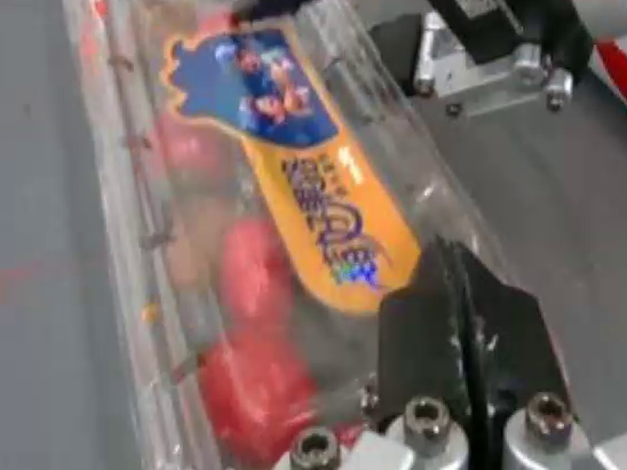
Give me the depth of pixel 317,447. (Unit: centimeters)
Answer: 9.5
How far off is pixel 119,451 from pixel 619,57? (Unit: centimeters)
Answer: 27.3
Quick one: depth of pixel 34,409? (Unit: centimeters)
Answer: 15.5
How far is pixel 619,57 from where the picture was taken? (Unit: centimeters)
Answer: 28.1
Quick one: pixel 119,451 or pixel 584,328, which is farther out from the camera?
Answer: pixel 584,328
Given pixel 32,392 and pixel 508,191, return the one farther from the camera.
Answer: pixel 508,191
